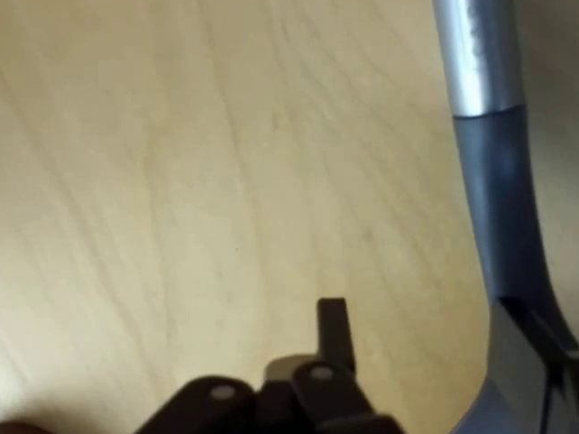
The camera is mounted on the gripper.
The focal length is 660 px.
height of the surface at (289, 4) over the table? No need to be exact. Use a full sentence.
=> Relative to the table, the height of the surface at (289, 4) is 0 millimetres.
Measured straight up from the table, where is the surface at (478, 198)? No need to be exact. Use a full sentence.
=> Measured up from the table, the surface at (478, 198) is at 32 millimetres.
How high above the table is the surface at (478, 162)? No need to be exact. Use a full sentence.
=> The surface at (478, 162) is 33 millimetres above the table.
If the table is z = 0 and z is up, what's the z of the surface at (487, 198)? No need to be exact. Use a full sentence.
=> The surface at (487, 198) is 34 millimetres above the table.
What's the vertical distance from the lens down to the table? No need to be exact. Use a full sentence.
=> The camera is 191 millimetres above the table.
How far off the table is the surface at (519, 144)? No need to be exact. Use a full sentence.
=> Measured up from the table, the surface at (519, 144) is at 33 millimetres.
